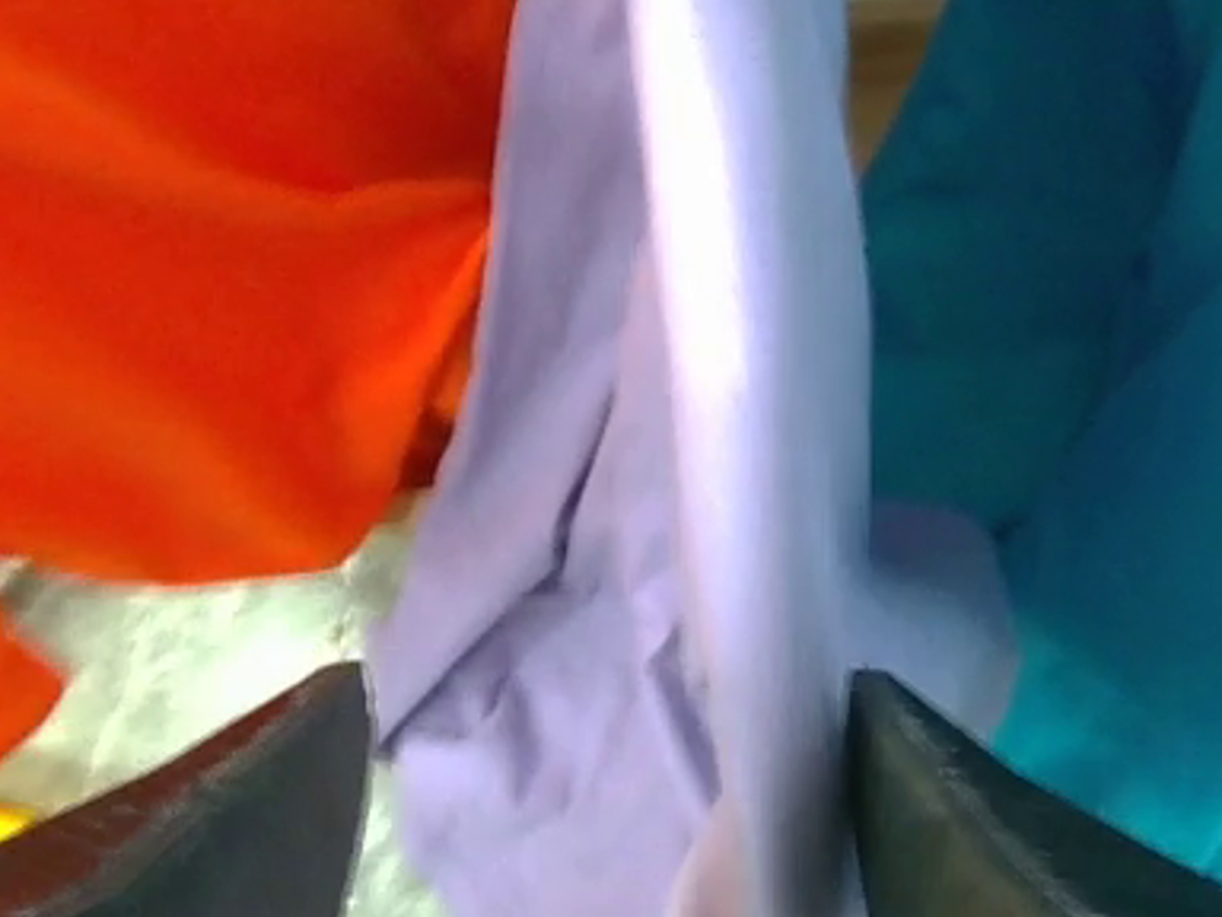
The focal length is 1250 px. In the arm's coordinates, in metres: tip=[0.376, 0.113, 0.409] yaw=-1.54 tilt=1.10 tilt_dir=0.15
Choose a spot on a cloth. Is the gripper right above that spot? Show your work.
Cloth: at (52, 116)
Where the gripper would land: (855, 781)
Gap right in the image: about -0.208 m
Gap up in the image: about 0.187 m
Image right, in the arm's axes = (cos(yaw), sin(yaw)) = (cos(-1.54), sin(-1.54)) = (0.031, -1.000)
Image up, in the arm's axes = (-sin(yaw), cos(yaw)) = (1.000, 0.031)
Move = gap right * image right + gap up * image up = -0.208 * (0.031, -1.000) + 0.187 * (1.000, 0.031) = (0.181, 0.214) m
Goal = tip + move = (0.376, 0.113) + (0.181, 0.214) = (0.557, 0.327) m
Length of the move = sqrt(0.181^2 + 0.214^2) = 0.280 m
Lined up (within 0.02 m)? 0.280 >= 0.02, so no
